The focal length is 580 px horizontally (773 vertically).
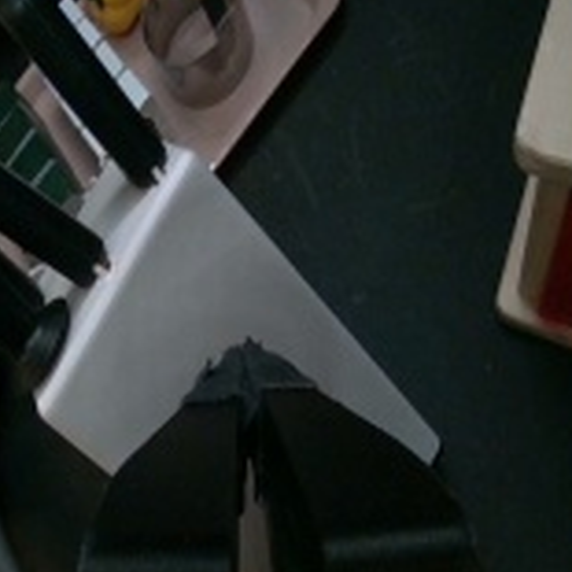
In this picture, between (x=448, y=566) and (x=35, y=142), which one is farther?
(x=35, y=142)

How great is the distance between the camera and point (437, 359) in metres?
0.280

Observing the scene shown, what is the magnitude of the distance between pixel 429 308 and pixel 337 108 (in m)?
0.105

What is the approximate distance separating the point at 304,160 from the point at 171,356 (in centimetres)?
19.5

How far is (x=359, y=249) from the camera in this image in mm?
308

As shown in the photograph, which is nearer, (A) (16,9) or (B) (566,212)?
(A) (16,9)

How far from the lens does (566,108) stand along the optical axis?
0.603 ft

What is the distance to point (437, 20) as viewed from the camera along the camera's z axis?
33.7cm

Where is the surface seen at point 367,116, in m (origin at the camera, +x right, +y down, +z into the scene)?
(0.044, -0.070, 0.331)

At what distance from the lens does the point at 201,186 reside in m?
0.154

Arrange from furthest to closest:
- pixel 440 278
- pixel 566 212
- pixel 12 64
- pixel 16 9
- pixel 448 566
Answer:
pixel 12 64 → pixel 440 278 → pixel 566 212 → pixel 16 9 → pixel 448 566

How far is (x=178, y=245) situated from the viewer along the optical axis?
152 mm

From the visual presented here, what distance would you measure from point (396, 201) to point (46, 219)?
0.205m

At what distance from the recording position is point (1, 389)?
34.7cm

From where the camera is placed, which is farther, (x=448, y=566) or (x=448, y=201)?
(x=448, y=201)

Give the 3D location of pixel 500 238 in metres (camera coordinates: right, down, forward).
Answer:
(0.101, -0.017, 0.290)

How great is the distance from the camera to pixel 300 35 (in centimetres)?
35.2

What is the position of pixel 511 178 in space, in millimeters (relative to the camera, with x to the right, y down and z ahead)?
(108, -39, 297)

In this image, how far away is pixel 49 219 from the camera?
0.145 metres

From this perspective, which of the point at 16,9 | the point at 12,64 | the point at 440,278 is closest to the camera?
the point at 16,9

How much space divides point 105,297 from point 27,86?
29.8 cm

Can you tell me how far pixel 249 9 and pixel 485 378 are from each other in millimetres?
224

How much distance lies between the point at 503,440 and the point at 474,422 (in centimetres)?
1.3
